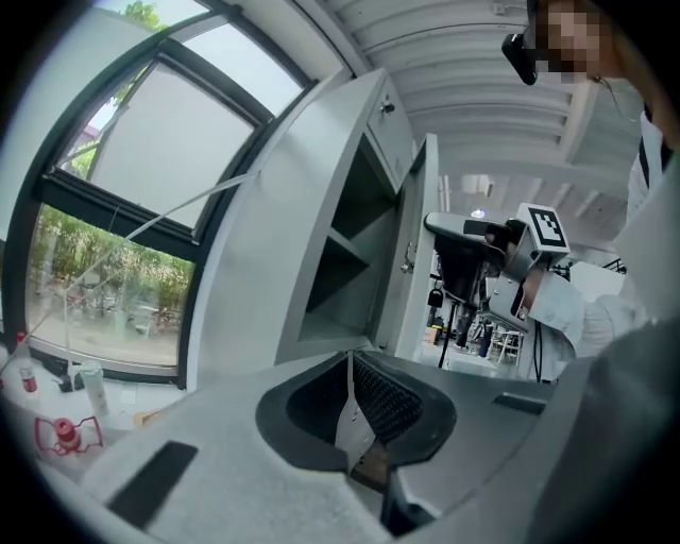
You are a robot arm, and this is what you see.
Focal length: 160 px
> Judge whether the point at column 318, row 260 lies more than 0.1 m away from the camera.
yes
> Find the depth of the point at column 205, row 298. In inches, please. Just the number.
20.3
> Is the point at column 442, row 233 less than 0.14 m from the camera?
no
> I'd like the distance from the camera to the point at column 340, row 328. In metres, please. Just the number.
0.380
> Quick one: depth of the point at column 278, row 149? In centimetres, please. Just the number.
44.4
